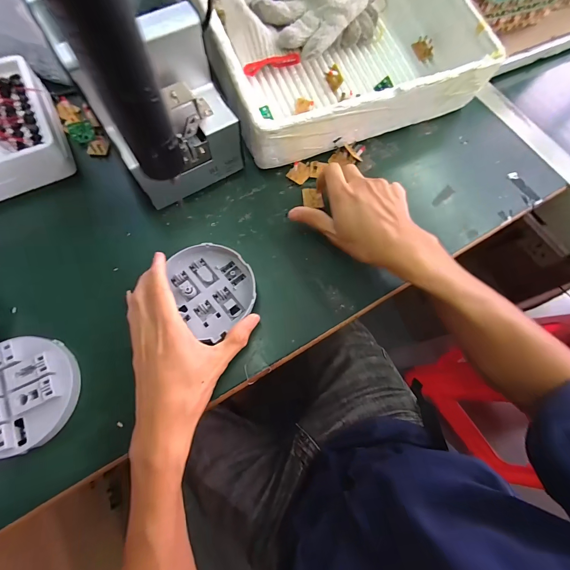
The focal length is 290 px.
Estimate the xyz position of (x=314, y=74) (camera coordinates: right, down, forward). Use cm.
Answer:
(4.0, -29.0, 40.6)

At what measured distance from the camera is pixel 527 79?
0.51 m

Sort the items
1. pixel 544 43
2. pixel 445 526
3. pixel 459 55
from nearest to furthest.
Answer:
pixel 445 526 → pixel 459 55 → pixel 544 43

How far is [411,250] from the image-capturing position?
0.921 feet

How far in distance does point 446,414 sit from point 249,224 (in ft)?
3.01

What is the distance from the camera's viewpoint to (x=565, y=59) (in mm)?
507

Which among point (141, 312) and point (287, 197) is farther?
point (287, 197)

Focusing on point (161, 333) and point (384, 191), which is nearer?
point (161, 333)

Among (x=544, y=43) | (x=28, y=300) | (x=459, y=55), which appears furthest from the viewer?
(x=544, y=43)

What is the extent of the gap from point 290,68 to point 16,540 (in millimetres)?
712

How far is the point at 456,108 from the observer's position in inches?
16.26

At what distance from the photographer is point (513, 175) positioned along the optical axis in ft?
1.28

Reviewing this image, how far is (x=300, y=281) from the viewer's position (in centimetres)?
34.1

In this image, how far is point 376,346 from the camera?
566mm

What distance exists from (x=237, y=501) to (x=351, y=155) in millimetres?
520

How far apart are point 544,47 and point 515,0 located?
10.1cm

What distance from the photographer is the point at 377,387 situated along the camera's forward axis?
1.633 ft

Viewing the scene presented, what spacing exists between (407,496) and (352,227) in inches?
10.73

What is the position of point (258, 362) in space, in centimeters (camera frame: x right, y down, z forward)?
(-2.8, 8.1, 30.8)

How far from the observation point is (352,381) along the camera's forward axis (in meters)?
0.51

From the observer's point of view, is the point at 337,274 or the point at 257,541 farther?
the point at 257,541

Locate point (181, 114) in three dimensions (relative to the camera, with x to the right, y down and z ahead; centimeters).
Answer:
(-10.0, -16.6, 28.7)

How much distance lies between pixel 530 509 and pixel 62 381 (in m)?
0.45
